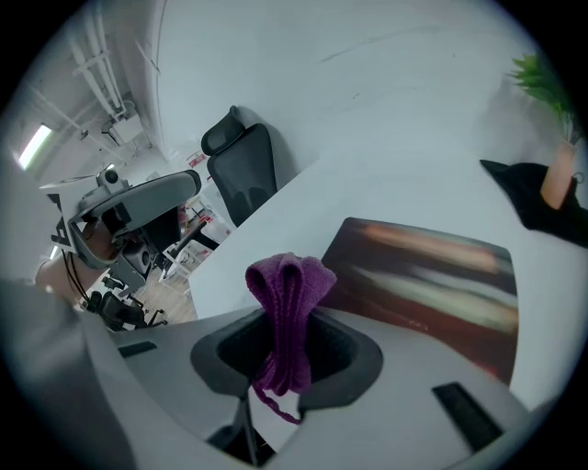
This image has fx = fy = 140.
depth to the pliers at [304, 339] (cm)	No pliers in this image.
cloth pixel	[289, 294]
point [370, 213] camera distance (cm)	20.6
